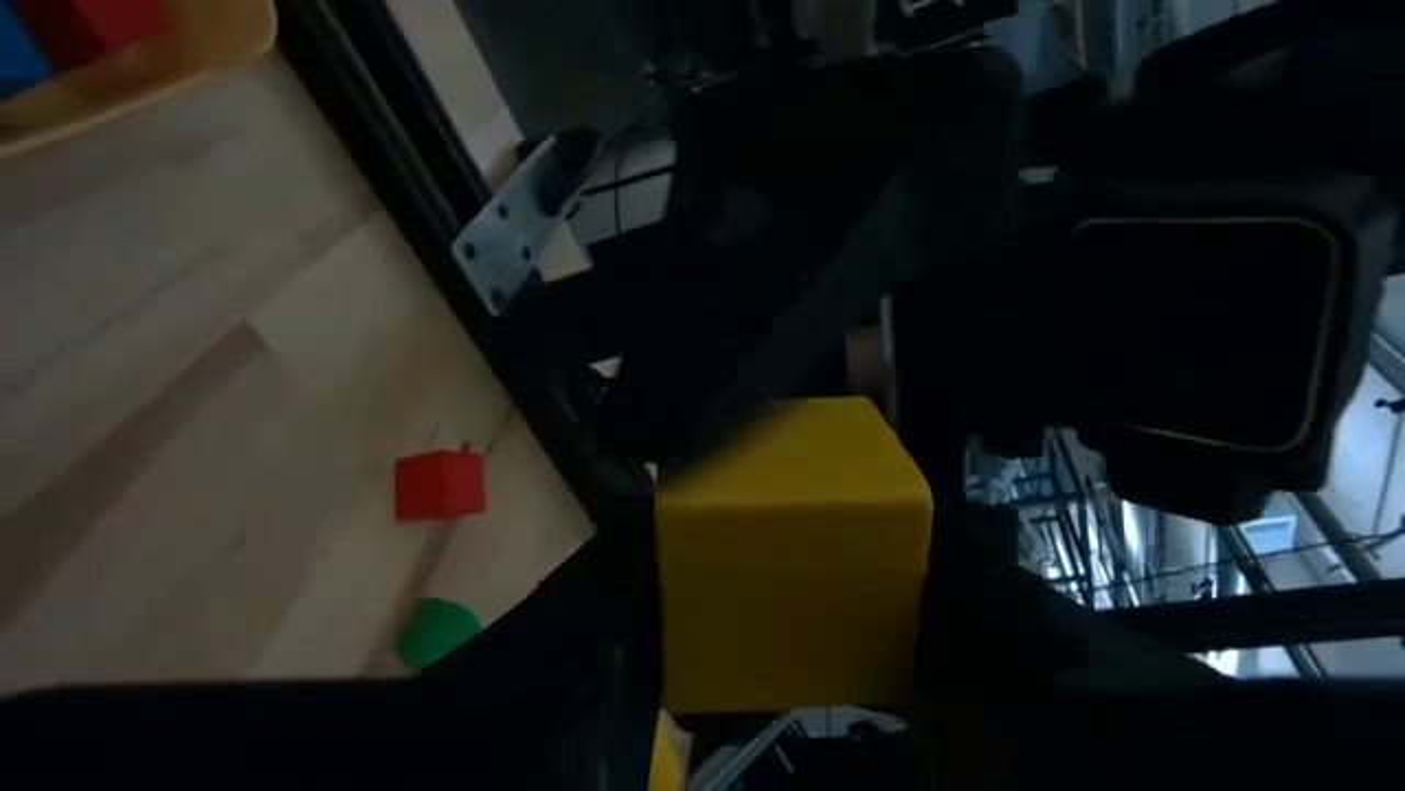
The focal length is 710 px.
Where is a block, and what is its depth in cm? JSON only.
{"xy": [793, 526], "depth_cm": 7.4}
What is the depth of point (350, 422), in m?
0.326
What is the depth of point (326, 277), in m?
0.329
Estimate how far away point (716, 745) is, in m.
0.608
